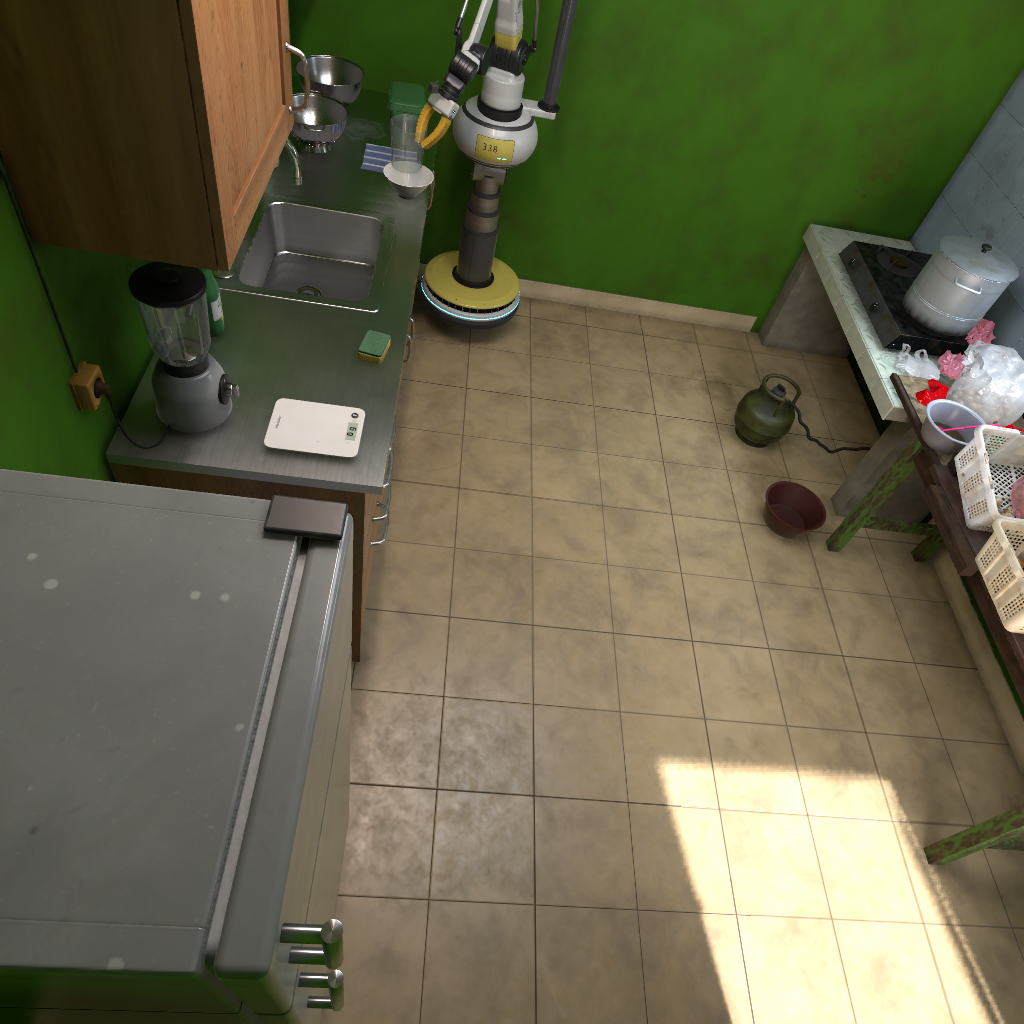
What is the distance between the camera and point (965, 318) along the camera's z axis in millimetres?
2787

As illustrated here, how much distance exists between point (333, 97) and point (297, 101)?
0.182 m

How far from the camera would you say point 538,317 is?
3.774 meters

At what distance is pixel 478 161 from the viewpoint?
2879 millimetres

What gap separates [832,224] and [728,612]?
2037mm

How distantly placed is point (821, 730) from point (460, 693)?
1275mm

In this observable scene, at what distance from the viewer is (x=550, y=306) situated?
385.2 cm

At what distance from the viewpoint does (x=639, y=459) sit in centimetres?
325.8

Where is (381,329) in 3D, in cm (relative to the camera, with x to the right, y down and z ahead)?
(-37.1, -51.9, 209.0)

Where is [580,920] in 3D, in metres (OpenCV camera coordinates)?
(0.193, 1.149, 2.066)

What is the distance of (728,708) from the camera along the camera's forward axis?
8.415 ft

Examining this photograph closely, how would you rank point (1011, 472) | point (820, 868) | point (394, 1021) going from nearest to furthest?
point (394, 1021) → point (820, 868) → point (1011, 472)

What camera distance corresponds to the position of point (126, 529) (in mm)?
928

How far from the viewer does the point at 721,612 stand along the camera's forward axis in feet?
9.241

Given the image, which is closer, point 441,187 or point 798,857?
point 798,857

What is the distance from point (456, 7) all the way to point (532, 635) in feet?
7.958

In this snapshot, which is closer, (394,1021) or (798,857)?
(394,1021)

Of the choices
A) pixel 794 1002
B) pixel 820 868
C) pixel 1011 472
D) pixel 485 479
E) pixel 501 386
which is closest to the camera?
pixel 794 1002

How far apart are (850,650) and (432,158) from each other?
2.445 meters

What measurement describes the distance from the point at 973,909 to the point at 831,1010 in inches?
24.25

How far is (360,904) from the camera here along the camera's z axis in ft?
6.547

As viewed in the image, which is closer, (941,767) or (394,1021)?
(394,1021)

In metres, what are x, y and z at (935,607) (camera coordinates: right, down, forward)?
(1.743, 0.393, 3.024)
